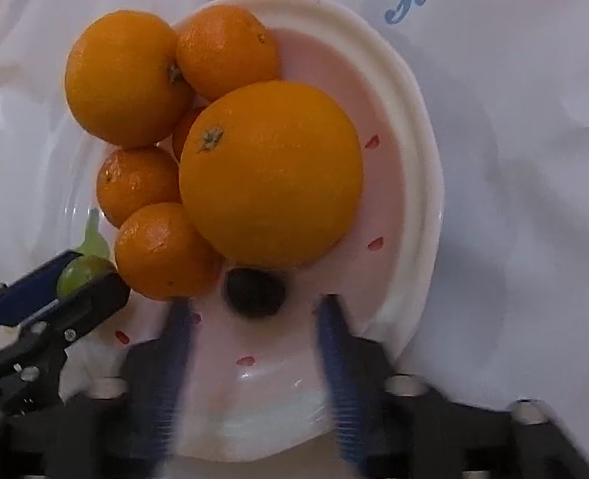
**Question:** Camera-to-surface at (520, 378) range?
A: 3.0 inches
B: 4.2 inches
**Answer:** B

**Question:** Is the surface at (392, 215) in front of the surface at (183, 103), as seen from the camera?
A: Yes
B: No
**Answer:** A

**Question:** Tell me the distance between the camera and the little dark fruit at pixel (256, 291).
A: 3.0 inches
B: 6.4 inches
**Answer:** B

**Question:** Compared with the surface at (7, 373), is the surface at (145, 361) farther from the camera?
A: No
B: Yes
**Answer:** A

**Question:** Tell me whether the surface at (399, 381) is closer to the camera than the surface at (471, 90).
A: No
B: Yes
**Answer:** B

